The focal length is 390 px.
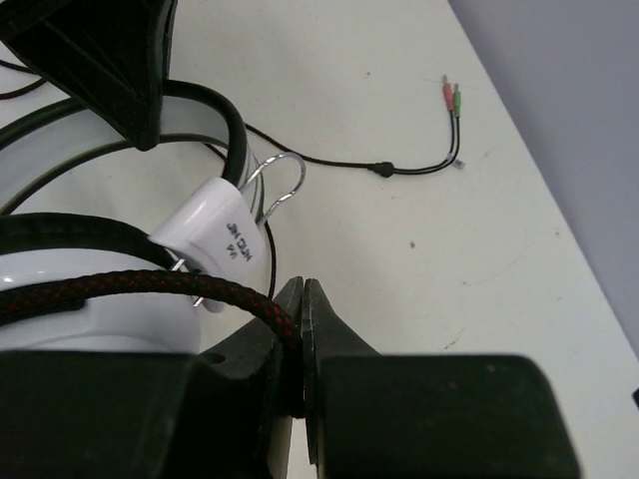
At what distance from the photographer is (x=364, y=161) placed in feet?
1.41

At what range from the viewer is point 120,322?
0.385 ft

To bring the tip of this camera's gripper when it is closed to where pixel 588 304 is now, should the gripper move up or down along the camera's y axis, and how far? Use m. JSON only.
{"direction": "down", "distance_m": 0.056}

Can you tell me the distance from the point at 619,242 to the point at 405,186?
0.854ft

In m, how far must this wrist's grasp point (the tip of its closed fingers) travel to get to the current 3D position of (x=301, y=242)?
0.24

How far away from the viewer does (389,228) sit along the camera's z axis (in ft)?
1.38

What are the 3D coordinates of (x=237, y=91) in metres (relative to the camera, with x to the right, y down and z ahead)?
(-0.086, -0.161, 0.406)

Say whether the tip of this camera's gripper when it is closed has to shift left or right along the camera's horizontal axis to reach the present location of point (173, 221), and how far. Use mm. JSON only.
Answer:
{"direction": "left", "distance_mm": 42}

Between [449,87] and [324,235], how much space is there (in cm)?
25.6

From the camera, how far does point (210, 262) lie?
13.6 centimetres

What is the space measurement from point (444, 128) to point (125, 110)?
1.231ft

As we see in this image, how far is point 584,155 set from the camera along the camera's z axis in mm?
448

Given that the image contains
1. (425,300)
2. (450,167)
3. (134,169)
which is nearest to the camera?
(134,169)

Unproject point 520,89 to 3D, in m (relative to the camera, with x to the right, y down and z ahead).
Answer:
(0.252, -0.196, 0.486)

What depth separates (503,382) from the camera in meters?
0.03

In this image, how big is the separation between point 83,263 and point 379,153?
0.37 meters

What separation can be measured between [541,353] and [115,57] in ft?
1.57

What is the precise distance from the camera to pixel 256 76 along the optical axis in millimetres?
415

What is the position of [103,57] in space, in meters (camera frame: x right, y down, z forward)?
(-0.099, -0.086, 0.177)

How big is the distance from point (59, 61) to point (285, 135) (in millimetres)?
248

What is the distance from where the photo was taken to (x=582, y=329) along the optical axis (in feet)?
1.51

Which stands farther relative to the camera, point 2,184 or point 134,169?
point 134,169

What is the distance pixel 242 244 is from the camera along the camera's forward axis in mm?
147

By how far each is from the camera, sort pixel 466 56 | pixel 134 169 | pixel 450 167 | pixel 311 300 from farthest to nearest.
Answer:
pixel 466 56
pixel 450 167
pixel 134 169
pixel 311 300

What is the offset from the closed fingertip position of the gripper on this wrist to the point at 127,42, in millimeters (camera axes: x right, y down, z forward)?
(-79, -107, 22)
